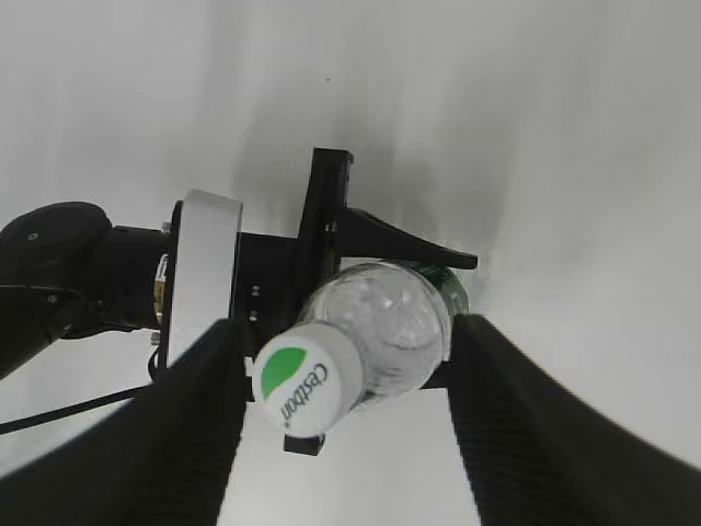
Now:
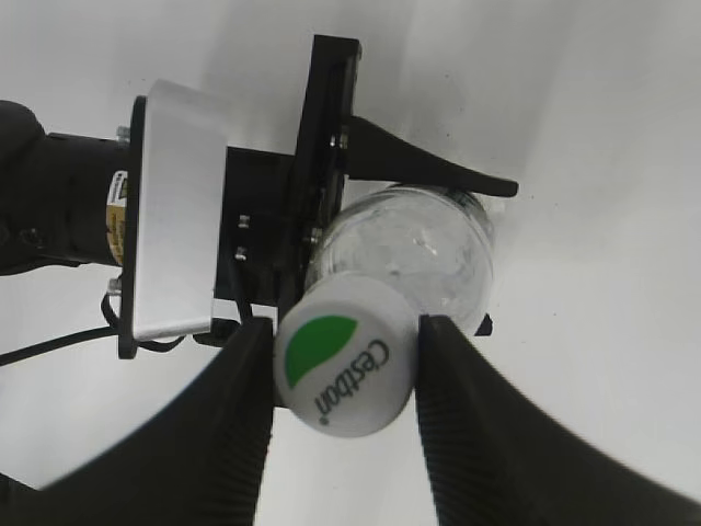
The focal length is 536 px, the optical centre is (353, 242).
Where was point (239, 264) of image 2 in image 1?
[252, 325]
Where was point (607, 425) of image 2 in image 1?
hidden
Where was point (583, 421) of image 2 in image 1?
hidden
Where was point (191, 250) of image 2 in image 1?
[219, 311]
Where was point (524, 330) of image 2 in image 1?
hidden
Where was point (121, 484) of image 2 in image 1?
on the gripper
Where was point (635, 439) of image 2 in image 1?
hidden
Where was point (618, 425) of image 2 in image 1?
hidden
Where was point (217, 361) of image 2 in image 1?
on the gripper
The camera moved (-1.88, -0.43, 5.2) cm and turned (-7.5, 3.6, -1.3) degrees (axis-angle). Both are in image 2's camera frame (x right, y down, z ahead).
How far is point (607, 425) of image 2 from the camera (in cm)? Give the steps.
Same point in image 1: hidden, so can't triangulate
Depth by eye ≈ 26.6 cm
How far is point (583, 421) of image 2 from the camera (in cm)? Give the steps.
Same point in image 1: hidden, so can't triangulate
Depth by eye ≈ 27.1 cm
